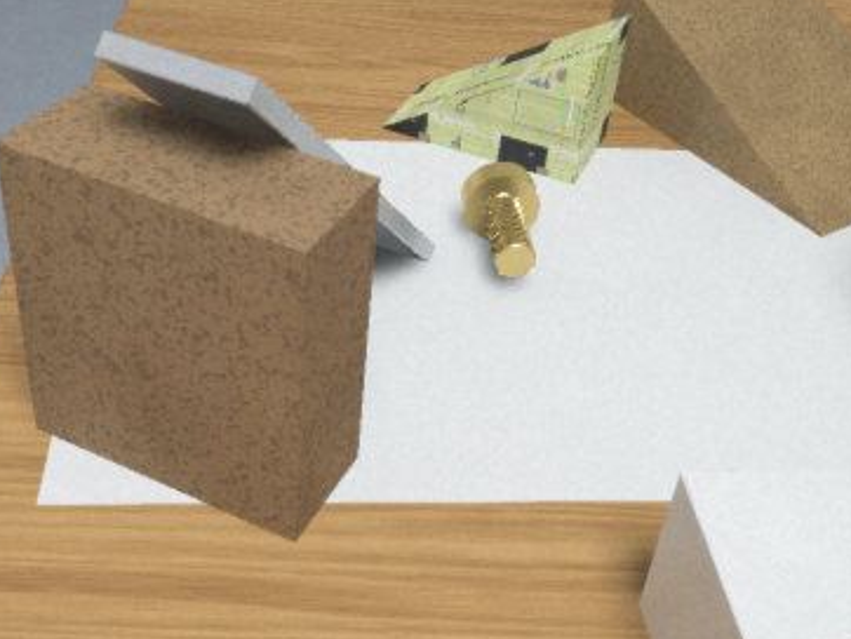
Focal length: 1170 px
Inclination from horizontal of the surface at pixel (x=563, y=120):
90 degrees
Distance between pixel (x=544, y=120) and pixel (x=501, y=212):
6.9 cm
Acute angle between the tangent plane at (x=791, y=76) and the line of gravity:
66 degrees
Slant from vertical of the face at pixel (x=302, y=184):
90 degrees
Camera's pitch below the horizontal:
39 degrees
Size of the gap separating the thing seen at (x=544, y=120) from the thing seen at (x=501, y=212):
4.0 cm
